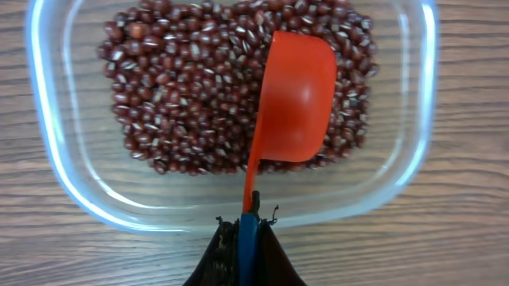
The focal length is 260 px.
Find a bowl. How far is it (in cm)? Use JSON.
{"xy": [145, 202], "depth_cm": 17.9}
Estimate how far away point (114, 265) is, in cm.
18.5
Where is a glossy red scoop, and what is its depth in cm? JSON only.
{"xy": [299, 78], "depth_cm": 11.1}
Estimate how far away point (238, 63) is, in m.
0.133
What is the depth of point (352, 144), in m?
0.151
